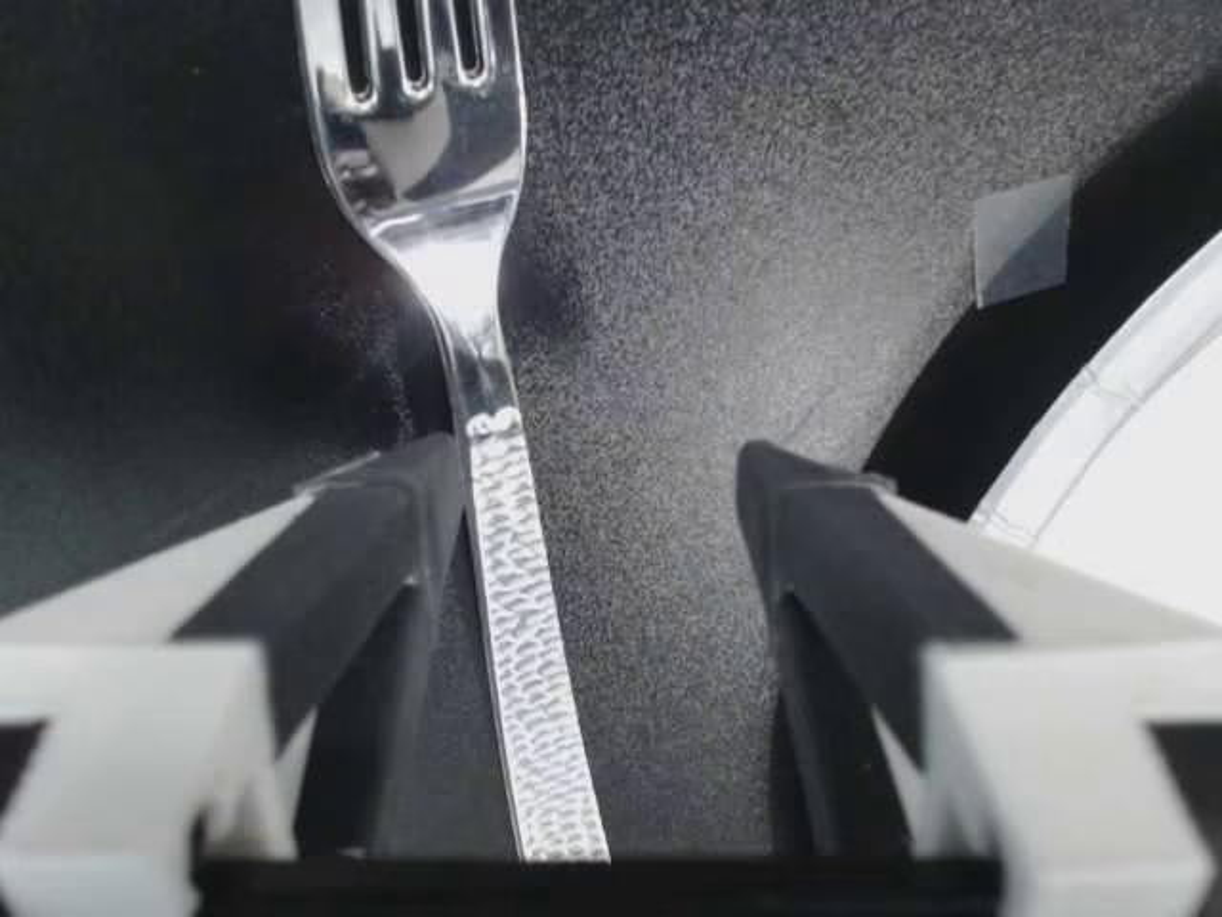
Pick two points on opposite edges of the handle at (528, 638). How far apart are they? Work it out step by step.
Physical size ≈ 1.2 cm
Edges: (485, 647), (560, 632)
Size in pixels = sqrt((560 - 485)^2 + (647 - 632)^2) = 76 px
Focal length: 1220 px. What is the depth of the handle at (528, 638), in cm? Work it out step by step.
Depth = focal length * physical size / size in pixels = 1220 * 1.2 / 76 = 19.3 cm
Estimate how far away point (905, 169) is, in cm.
17.7
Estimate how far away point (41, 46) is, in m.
0.130
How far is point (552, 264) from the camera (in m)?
0.164
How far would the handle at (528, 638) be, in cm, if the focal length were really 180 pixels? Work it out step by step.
Depth = focal length * physical size / size in pixels = 180 * 1.2 / 76 = 2.8 cm
